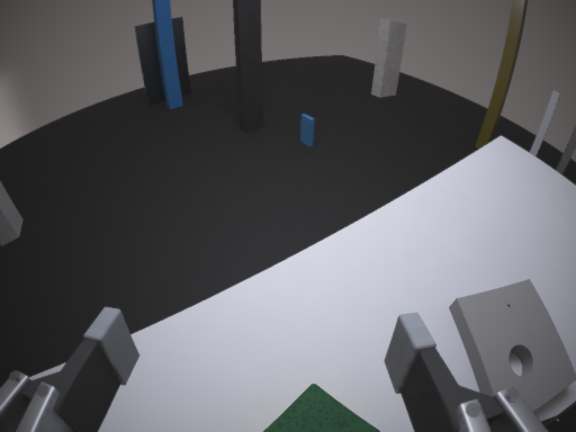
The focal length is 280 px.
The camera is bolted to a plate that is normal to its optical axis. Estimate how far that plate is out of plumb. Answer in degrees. Approximately 42 degrees
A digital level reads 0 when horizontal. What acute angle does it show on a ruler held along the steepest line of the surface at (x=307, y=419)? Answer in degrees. Approximately 0 degrees
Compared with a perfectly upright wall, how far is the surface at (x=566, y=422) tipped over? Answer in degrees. Approximately 45 degrees
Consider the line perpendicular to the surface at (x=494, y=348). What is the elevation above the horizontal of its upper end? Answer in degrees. Approximately 90 degrees
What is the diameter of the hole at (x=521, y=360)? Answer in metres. Approximately 0.04 m
